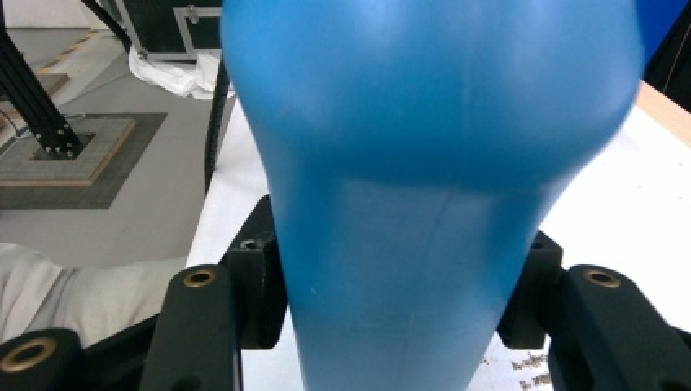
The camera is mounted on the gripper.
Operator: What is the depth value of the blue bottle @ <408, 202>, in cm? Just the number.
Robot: 4.6
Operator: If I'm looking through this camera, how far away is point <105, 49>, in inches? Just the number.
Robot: 87.1
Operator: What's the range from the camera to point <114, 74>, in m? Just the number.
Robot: 1.963
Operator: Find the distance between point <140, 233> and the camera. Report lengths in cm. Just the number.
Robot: 114.9
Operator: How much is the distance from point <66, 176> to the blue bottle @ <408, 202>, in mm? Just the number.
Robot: 1638
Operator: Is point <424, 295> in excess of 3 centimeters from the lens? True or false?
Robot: true
